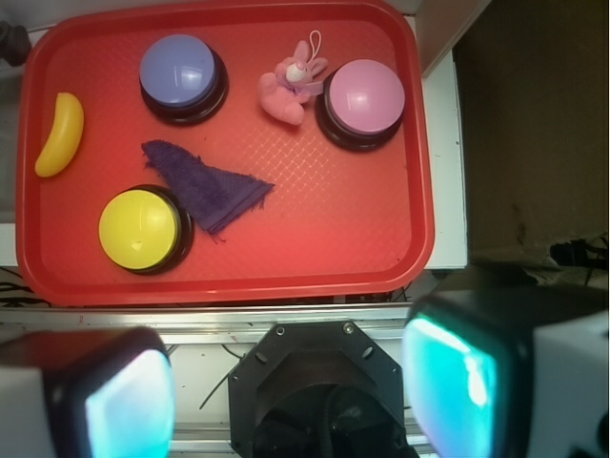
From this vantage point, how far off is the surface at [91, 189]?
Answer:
roughly 305 mm
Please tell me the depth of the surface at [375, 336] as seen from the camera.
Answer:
roughly 292 mm
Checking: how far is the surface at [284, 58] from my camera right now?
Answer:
roughly 309 mm
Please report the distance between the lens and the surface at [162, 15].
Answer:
roughly 300 mm
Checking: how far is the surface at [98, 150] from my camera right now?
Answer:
roughly 306 mm
